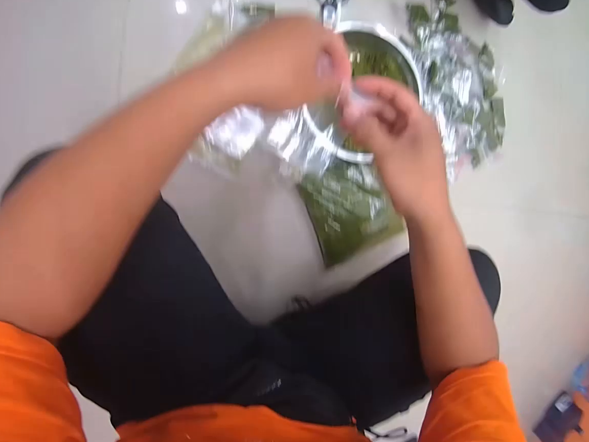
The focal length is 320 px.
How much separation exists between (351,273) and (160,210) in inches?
18.03

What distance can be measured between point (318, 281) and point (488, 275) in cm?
34.8

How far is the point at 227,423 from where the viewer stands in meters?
0.284

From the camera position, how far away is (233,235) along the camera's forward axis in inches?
22.90

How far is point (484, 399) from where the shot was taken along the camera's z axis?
9.38 inches

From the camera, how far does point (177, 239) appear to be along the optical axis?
0.311 metres

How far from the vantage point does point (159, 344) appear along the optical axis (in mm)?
308

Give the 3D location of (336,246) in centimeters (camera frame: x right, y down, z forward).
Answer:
(8.1, 4.9, 60.3)

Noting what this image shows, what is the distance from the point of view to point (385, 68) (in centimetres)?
51.2

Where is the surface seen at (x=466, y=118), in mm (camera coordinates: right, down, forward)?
(379, -218, 586)

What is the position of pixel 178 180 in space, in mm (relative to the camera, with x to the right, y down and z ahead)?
(-198, -70, 517)

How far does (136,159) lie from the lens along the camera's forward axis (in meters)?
0.157

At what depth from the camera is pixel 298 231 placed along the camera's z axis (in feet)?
1.976

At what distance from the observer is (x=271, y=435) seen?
0.281 m

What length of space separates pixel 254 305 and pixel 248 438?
1.261 ft
